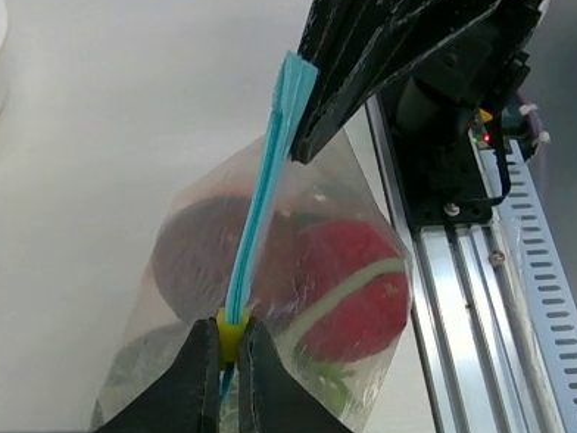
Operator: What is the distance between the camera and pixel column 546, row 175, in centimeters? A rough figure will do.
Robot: From the viewpoint of this photo, pixel column 546, row 175 is 53 cm away.
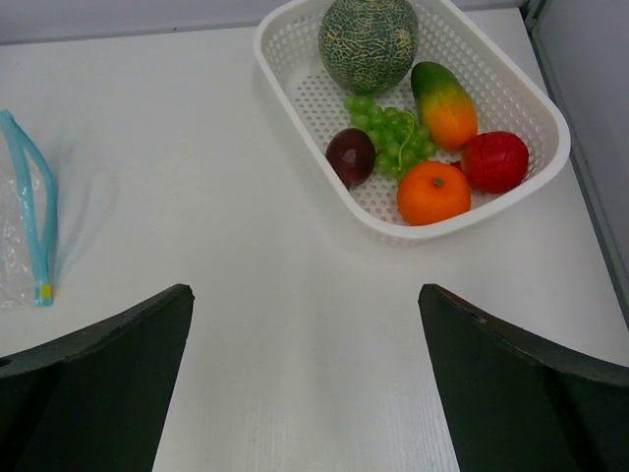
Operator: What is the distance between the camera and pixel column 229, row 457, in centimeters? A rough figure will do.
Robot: From the viewpoint of this photo, pixel column 229, row 457 is 36 cm away.
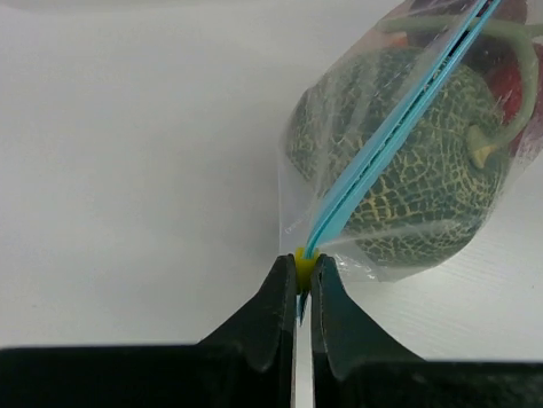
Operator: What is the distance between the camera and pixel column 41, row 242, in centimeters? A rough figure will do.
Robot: From the viewpoint of this photo, pixel column 41, row 242 is 38 cm away.
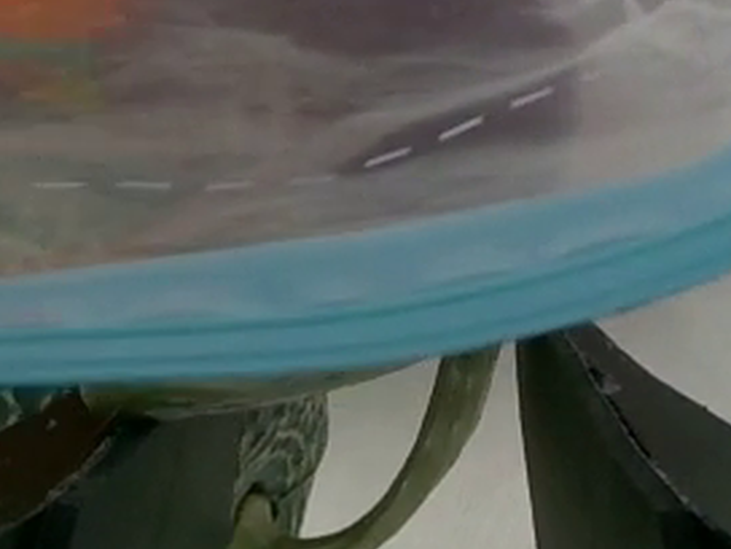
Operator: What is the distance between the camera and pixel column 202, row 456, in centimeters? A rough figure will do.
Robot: From the viewpoint of this photo, pixel column 202, row 456 is 11 cm away.
